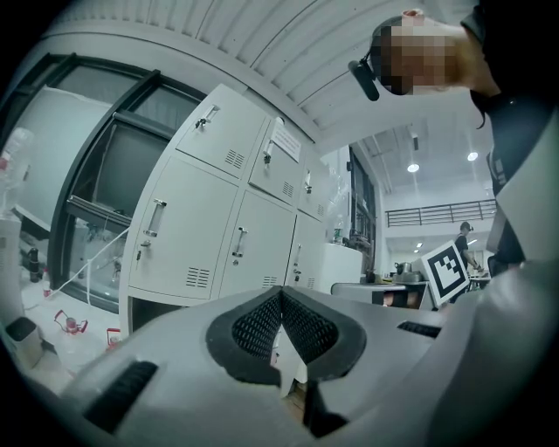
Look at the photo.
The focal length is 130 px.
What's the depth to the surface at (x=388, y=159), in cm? 423.6 cm
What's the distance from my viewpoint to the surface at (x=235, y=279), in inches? 17.8 in
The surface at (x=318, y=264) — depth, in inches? 30.5 in
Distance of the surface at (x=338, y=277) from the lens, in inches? 32.3 in
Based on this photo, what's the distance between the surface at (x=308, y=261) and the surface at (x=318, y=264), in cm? 10.5 cm
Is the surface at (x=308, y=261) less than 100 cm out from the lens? Yes
